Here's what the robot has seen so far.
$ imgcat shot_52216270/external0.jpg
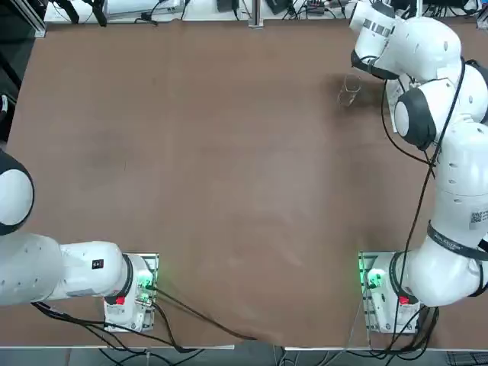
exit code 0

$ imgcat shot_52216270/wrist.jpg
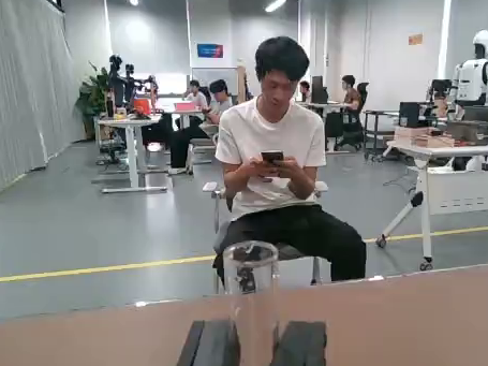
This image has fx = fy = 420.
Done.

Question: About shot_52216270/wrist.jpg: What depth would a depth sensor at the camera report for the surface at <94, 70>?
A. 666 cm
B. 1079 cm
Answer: A. 666 cm

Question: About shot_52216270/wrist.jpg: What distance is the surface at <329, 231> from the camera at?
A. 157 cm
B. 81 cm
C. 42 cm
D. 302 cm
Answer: A. 157 cm

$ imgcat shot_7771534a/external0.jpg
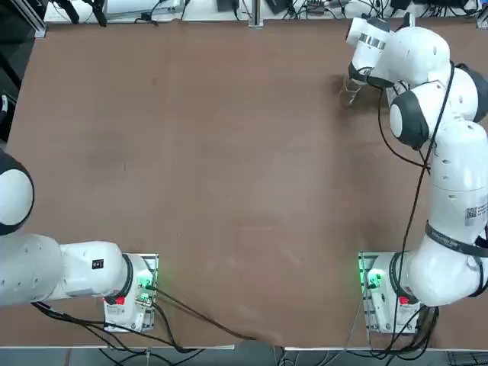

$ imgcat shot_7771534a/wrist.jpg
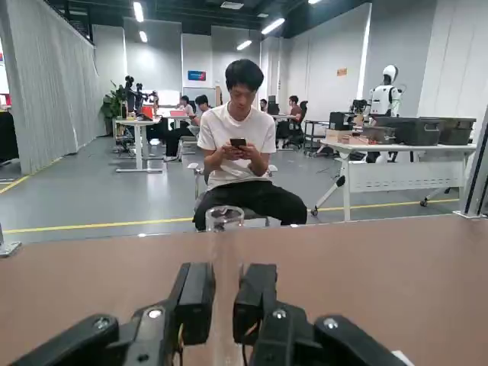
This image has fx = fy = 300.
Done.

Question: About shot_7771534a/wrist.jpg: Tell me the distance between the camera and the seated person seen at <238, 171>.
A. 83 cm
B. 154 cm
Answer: B. 154 cm

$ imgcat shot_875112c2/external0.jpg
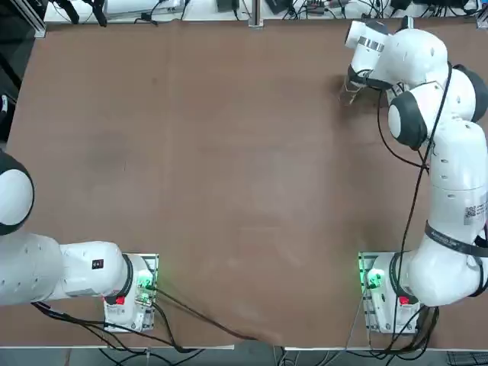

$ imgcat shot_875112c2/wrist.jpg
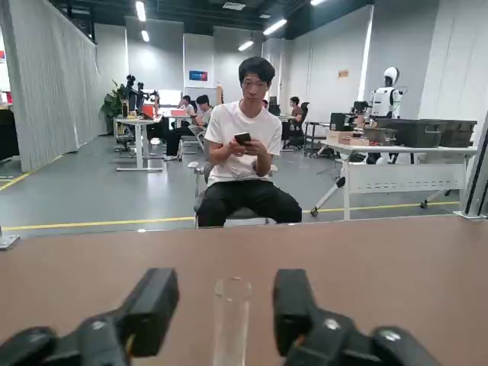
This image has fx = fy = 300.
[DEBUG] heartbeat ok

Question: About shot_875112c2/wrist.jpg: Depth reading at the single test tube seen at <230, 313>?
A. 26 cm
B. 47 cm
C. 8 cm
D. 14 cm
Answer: D. 14 cm

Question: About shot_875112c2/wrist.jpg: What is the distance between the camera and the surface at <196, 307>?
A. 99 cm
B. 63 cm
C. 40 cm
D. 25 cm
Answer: C. 40 cm

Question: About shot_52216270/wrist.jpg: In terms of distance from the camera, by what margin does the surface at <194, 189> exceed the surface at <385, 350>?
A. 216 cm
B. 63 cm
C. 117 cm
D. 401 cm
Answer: D. 401 cm

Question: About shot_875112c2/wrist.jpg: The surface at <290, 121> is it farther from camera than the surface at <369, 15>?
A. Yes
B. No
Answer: A. Yes

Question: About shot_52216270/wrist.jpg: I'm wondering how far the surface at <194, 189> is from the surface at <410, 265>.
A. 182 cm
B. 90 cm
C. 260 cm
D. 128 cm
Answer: C. 260 cm

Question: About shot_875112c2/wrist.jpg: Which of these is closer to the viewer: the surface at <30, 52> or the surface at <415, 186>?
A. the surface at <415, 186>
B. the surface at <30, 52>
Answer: A. the surface at <415, 186>

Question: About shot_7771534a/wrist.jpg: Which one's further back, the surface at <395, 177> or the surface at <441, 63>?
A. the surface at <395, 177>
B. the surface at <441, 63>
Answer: B. the surface at <441, 63>

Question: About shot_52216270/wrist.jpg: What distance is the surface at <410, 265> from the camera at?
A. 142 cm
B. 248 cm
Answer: B. 248 cm

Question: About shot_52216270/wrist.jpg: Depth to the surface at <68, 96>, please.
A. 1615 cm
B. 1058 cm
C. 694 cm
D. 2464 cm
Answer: C. 694 cm

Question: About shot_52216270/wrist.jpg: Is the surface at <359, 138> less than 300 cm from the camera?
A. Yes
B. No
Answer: B. No

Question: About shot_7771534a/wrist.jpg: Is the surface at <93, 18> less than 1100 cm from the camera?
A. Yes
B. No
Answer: A. Yes

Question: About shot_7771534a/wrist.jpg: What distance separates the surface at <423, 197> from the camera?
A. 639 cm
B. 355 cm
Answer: B. 355 cm

